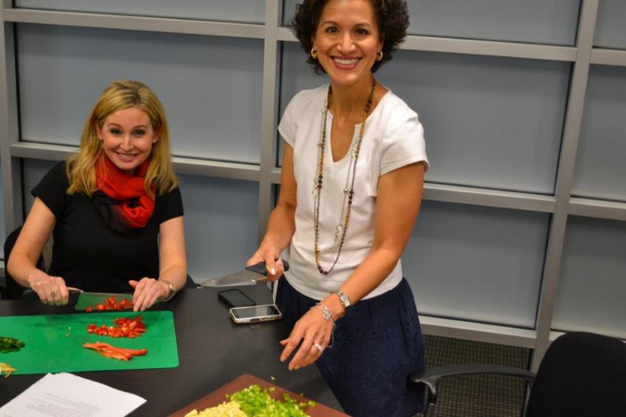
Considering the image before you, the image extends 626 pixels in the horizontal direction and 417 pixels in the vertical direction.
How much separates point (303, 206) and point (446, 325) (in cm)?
132

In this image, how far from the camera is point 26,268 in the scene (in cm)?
216

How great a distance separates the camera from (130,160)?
2293 millimetres

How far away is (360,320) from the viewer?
76.9 inches

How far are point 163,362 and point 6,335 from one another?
44cm

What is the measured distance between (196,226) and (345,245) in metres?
1.47

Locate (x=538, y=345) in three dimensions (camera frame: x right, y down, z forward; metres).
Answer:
(1.00, 0.61, 2.97)

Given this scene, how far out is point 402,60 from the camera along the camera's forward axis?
2.89 m

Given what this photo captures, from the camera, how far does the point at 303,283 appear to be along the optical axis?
205 centimetres

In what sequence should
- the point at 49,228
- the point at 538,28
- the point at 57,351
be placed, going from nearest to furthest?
1. the point at 57,351
2. the point at 49,228
3. the point at 538,28

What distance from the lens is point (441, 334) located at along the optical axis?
10.1 feet

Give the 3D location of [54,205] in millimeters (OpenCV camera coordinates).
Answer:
(-880, -10, 2275)

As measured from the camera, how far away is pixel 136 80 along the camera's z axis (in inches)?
124

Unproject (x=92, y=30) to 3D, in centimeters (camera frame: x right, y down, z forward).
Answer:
(-101, -82, 308)

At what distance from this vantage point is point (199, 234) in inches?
129

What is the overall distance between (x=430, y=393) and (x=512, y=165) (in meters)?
1.42

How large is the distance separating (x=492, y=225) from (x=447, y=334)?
54cm

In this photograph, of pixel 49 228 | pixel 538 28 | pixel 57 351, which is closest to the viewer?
pixel 57 351

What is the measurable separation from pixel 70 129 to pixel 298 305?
5.80 ft

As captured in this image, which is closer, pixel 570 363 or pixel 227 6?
pixel 570 363

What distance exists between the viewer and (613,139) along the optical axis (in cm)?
282

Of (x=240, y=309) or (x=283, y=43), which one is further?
(x=283, y=43)

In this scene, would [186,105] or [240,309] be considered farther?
[186,105]
